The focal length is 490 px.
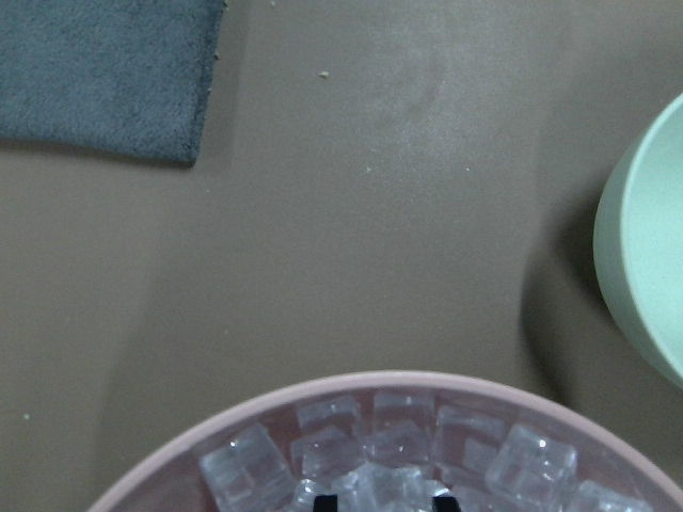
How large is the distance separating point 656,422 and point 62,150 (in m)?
0.296

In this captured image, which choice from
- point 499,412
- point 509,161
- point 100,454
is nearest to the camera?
point 499,412

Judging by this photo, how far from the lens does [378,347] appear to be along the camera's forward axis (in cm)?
22.0

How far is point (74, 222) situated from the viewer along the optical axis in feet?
0.721

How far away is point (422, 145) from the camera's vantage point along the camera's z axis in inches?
9.13

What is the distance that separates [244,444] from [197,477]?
0.015 metres

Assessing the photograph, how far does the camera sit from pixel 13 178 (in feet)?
0.724

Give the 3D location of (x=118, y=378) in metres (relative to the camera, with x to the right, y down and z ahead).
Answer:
(-0.097, 0.054, 0.214)

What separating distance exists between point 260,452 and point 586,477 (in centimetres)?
9.3

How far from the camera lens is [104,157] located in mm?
224

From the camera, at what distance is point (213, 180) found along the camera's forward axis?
0.738ft

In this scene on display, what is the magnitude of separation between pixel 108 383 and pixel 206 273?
0.205ft

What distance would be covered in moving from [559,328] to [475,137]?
97mm

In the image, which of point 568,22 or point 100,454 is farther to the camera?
point 568,22

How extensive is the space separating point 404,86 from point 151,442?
0.645ft

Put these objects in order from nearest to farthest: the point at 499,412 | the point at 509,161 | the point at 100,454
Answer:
the point at 499,412 < the point at 100,454 < the point at 509,161

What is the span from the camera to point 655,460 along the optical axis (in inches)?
8.71

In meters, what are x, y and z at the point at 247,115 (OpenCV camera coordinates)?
(-0.044, -0.065, 0.229)

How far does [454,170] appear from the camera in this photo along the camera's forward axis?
23.1 cm

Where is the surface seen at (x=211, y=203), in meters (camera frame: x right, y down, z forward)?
(-0.059, -0.023, 0.224)

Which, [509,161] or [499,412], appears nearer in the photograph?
[499,412]

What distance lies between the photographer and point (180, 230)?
0.222m

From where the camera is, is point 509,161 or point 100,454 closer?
point 100,454
